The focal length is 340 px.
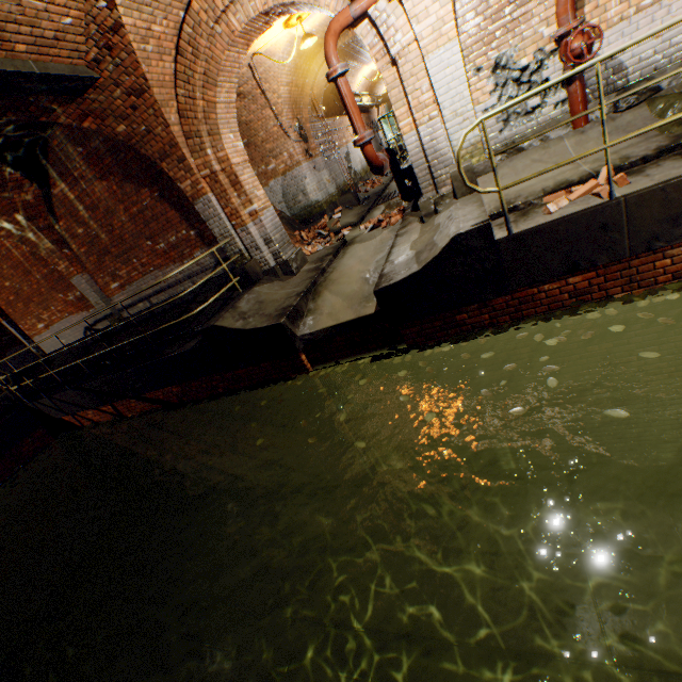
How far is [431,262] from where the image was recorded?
443 centimetres

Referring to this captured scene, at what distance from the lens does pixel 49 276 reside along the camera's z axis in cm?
981

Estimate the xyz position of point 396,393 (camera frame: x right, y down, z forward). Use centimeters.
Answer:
(102, 96, 621)

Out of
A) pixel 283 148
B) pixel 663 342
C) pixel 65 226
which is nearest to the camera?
pixel 663 342

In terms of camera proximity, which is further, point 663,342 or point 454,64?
point 454,64

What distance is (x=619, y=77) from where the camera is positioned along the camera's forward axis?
4699mm

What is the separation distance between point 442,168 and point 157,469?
10531mm

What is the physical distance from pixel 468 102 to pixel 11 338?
14816 millimetres

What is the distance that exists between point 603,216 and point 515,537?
5.12 m

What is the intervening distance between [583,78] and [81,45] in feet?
23.2

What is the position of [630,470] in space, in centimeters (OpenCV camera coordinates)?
(454, 203, 535)

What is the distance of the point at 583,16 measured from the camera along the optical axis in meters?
4.48

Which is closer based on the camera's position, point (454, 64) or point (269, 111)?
point (454, 64)

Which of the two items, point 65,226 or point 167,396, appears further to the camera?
point 65,226

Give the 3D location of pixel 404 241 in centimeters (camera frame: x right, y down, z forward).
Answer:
(115, -181, 618)

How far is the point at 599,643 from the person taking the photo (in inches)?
180

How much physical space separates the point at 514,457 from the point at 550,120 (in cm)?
548

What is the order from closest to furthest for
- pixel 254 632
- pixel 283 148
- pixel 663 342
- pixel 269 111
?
pixel 663 342, pixel 254 632, pixel 269 111, pixel 283 148

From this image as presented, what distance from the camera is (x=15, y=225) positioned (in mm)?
8219

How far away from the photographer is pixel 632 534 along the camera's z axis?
5.11 m

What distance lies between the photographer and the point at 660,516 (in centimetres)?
507

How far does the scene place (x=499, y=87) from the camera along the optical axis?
508cm

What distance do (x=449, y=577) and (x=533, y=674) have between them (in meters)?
1.53
